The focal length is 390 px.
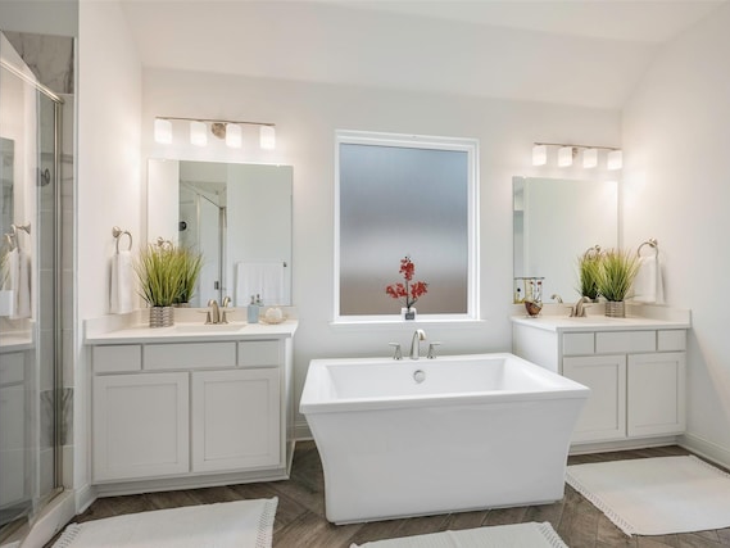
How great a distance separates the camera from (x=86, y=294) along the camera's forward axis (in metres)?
2.07

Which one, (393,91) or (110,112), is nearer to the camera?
(110,112)

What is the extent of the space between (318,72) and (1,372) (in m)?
2.43

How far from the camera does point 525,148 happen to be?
3.04 m

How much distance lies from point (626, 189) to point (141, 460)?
387 centimetres

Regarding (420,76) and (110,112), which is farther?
(420,76)

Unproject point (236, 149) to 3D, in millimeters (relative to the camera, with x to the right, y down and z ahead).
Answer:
(-904, -883, 2769)

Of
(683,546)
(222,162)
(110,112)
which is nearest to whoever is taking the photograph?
(683,546)

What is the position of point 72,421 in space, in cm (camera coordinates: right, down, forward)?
(-143, 72, 194)

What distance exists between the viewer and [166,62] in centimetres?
264

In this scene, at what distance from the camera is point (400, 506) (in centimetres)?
184

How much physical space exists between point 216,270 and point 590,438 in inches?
109

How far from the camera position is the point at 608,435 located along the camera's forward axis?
249cm

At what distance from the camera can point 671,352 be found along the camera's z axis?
2573mm

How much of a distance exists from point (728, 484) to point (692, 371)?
715 mm

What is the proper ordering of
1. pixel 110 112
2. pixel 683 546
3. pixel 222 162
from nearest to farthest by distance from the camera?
pixel 683 546
pixel 110 112
pixel 222 162

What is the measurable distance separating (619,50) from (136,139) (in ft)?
11.3

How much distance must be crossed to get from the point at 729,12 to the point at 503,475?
309 cm

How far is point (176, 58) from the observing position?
2.62m

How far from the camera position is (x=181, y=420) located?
2.12 metres

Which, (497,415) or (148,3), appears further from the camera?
(148,3)

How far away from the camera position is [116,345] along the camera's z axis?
207cm

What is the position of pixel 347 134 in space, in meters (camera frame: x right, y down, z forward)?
(-0.13, -1.05, 2.89)
